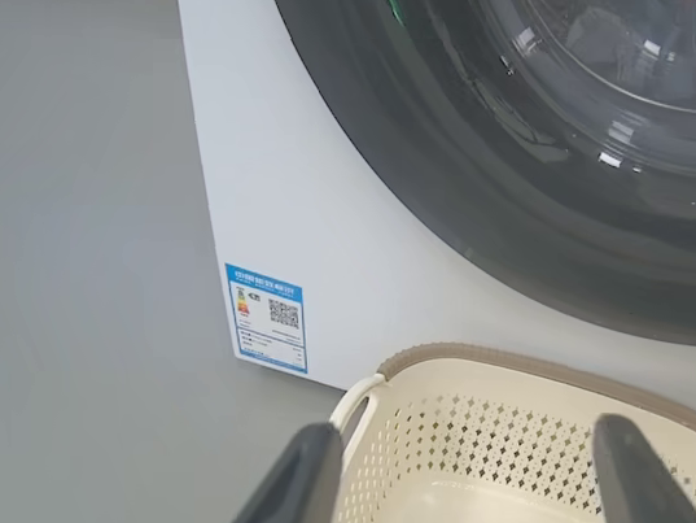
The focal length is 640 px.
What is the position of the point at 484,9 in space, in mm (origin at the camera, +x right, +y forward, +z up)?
(72, 340, 132)

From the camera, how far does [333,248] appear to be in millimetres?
489

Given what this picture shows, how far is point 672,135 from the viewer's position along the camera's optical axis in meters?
0.340

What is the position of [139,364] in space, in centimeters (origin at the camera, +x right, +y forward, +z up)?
(-18.7, 62.8, -9.6)

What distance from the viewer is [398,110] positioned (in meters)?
0.361

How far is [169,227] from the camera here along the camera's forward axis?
757mm

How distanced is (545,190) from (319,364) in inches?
11.48

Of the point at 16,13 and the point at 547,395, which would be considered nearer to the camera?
the point at 547,395

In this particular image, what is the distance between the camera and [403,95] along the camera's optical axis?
0.356m

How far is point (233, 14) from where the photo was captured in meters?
0.406

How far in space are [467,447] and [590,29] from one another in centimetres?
34.5

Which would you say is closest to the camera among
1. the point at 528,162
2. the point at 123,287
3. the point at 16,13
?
the point at 528,162

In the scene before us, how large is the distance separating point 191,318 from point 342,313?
20.6 cm

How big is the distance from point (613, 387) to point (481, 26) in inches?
11.06

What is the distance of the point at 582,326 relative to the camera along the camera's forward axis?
44.7 cm

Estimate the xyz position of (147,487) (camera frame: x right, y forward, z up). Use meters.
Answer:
(-0.157, 0.532, -0.180)

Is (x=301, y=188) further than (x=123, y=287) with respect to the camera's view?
No

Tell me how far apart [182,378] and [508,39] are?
1.400 feet

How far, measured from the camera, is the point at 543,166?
1.158 feet

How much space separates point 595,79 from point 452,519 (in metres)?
0.364

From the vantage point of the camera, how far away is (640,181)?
0.346 m

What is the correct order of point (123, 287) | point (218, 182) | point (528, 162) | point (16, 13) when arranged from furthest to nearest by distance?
point (16, 13), point (123, 287), point (218, 182), point (528, 162)

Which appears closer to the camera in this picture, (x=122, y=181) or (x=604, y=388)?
(x=604, y=388)
